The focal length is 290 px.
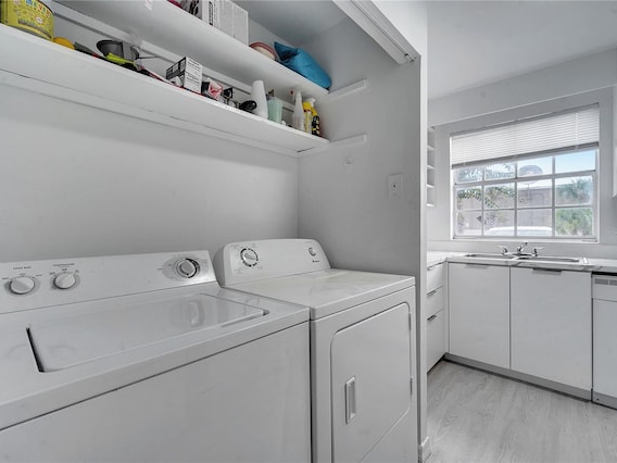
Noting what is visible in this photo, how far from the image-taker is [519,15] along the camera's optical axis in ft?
6.80

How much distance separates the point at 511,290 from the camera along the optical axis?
95.7 inches

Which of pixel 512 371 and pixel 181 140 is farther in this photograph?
pixel 512 371

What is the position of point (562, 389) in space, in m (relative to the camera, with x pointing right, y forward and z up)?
(1.94, 2.25, -1.21)

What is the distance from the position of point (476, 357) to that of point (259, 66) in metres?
2.86

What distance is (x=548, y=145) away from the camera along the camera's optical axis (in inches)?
117

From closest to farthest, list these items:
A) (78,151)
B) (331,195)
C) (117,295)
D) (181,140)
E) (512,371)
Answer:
(117,295)
(78,151)
(181,140)
(331,195)
(512,371)

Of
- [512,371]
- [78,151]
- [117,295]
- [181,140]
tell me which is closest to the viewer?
[117,295]

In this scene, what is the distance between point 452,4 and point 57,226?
2.62m

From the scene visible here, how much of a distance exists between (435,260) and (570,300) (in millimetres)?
959

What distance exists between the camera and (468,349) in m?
2.62

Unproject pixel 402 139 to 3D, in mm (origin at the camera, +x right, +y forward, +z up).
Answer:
(529, 1642, 520)

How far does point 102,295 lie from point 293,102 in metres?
1.61

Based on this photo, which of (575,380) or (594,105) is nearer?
(575,380)

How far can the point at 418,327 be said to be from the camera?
5.26 feet

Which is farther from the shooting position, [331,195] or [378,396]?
[331,195]

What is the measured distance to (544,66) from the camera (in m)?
2.79

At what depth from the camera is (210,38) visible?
1345 millimetres

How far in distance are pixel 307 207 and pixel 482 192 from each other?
7.86 ft

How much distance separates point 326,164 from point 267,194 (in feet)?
1.49

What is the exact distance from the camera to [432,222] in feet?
11.8

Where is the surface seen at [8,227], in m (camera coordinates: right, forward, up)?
(-1.12, 1.05, 0.01)

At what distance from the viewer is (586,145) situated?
2765mm
